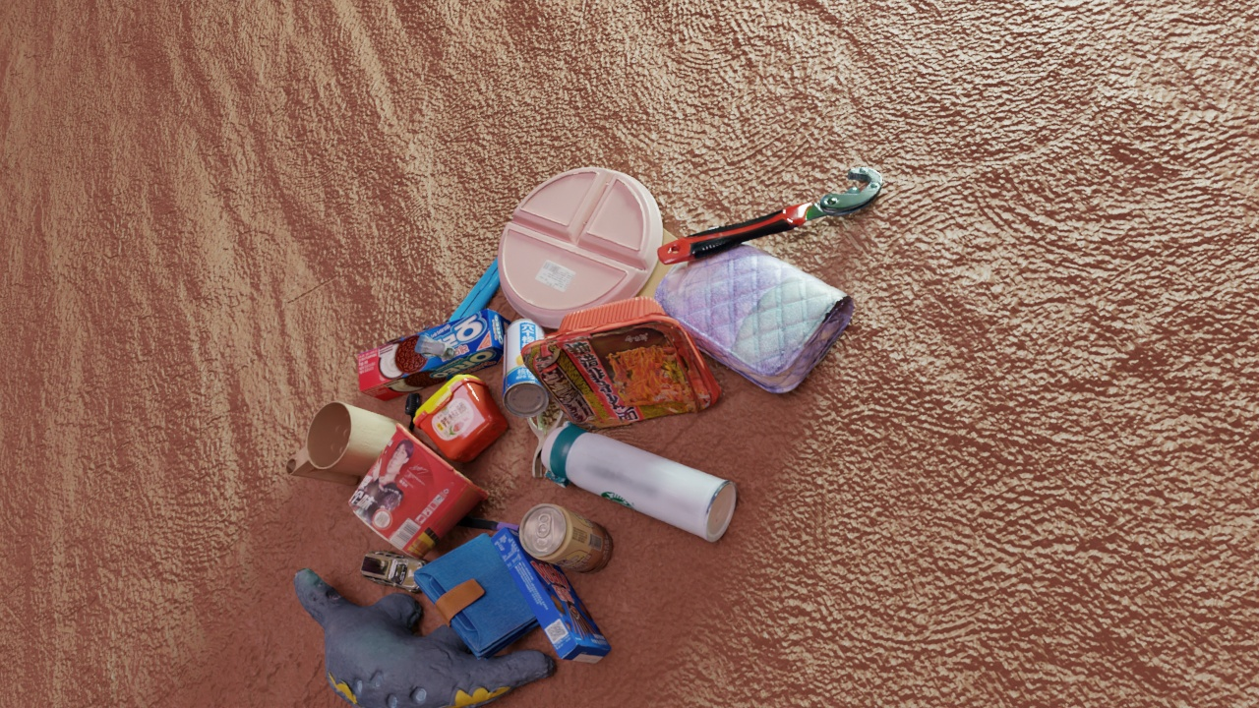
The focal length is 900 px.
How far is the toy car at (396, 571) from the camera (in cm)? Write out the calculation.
Opposite edges: (360, 571), (419, 587)
Physical size across the line of sight ≈ 7.4 cm
Size in pixels = √((419 − 360)² + (587 − 571)²) = 61 px
Distance = focal length × physical size / size in pixels = 900 × 7.4 / 61 = 109.2 cm
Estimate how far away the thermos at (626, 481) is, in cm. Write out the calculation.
Opposite edges: (541, 446), (732, 516)
Physical size across the line of sight ≈ 22.3 cm
Size in pixels = √((732 − 541)² + (516 − 446)²) = 203 px
Distance = focal length × physical size / size in pixels = 900 × 22.3 / 203 = 98.9 cm
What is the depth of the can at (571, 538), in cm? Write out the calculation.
Opposite edges: (521, 521), (611, 557)
Physical size across the line of sight ≈ 10.4 cm
Size in pixels = √((611 − 521)² + (557 − 521)²) = 97 px
Distance = focal length × physical size / size in pixels = 900 × 10.4 / 97 = 96.5 cm
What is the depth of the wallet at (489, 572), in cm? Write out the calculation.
Opposite edges: (448, 552), (503, 649)
Physical size across the line of sight ≈ 12.4 cm
Size in pixels = √((503 − 448)² + (649 − 552)²) = 112 px
Distance = focal length × physical size / size in pixels = 900 × 12.4 / 112 = 99.6 cm
